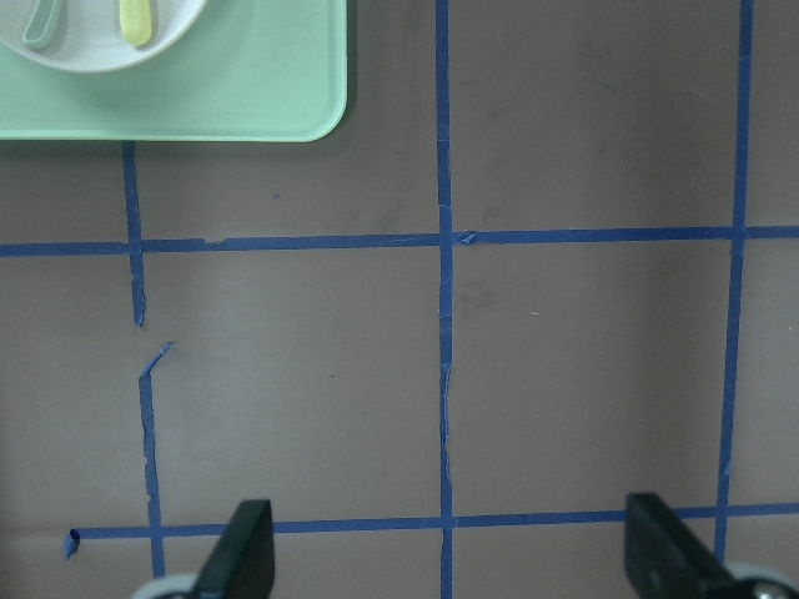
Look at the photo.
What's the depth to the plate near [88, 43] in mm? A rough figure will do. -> 431 mm
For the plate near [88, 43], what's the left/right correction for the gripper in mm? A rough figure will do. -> left 250 mm
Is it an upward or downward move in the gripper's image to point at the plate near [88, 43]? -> up
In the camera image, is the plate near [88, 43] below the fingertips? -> no
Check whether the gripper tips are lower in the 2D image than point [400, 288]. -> yes
